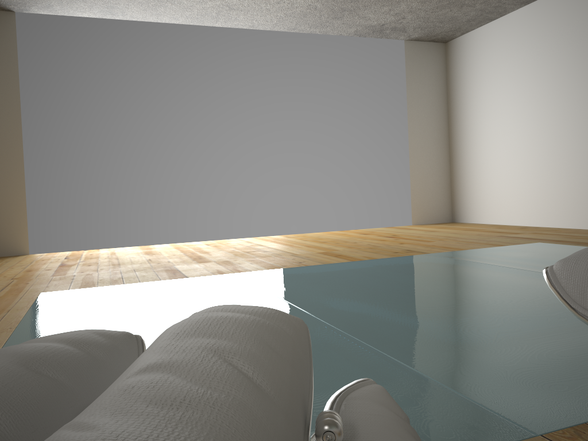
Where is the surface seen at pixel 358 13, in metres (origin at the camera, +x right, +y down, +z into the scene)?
(0.71, -2.12, 5.63)

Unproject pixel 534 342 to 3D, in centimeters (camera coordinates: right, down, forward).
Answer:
(73, 42, 154)

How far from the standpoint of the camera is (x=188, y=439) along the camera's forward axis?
207 mm

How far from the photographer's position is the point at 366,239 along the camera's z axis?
507 centimetres

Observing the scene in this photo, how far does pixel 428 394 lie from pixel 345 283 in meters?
1.50

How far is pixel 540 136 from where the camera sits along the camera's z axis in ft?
18.2

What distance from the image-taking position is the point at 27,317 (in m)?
2.23

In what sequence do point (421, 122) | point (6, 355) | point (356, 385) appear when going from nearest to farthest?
point (6, 355), point (356, 385), point (421, 122)

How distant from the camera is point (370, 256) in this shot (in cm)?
373

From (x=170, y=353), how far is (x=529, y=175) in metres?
6.06

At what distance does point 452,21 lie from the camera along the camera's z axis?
605cm

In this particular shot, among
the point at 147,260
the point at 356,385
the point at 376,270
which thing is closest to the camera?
the point at 356,385

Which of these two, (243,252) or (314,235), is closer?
(243,252)

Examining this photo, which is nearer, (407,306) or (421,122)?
(407,306)

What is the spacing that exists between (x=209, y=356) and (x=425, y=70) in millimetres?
7040

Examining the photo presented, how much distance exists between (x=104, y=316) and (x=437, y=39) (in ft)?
19.5

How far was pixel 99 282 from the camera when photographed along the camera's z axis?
10.2ft

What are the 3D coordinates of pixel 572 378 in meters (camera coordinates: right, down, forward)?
(0.68, 0.42, 1.25)

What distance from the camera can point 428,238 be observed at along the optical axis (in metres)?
4.89

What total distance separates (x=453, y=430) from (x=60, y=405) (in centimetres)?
86

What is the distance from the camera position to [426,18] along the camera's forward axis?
5904 millimetres

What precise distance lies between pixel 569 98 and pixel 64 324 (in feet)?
16.7
